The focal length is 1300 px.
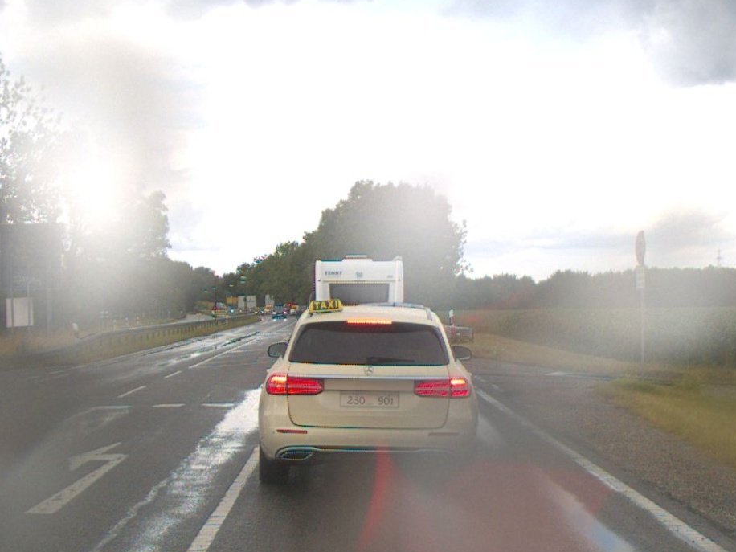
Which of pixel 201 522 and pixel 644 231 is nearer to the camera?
pixel 201 522

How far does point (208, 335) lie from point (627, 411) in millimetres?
55858

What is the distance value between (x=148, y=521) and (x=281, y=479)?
1.70m

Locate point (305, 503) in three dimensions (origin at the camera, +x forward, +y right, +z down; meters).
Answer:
(9.89, -0.48, 1.66)

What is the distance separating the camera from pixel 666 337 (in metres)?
41.5

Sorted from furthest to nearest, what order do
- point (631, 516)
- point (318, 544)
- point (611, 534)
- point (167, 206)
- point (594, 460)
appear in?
1. point (167, 206)
2. point (594, 460)
3. point (631, 516)
4. point (611, 534)
5. point (318, 544)

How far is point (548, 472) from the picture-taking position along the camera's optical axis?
1186 cm

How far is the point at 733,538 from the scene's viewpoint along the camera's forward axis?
857 centimetres

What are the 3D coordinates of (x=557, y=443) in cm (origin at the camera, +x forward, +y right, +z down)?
(1446, 211, 178)

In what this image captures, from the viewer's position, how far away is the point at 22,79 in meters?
53.4

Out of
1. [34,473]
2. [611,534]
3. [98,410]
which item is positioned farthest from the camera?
[98,410]

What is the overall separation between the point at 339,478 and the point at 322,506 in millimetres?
279

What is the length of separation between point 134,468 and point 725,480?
553 centimetres

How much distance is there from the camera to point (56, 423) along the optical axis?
1706 centimetres

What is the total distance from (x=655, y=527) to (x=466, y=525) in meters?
1.43

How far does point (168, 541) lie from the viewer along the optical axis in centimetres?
826

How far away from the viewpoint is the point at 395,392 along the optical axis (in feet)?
32.8

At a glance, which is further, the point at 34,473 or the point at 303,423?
the point at 34,473

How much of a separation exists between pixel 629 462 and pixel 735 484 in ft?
5.19

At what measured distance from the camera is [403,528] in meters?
9.71

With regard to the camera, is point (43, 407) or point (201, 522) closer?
point (201, 522)

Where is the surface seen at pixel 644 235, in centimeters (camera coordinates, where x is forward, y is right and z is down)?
(2468, 526, -73)

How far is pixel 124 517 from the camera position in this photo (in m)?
9.23
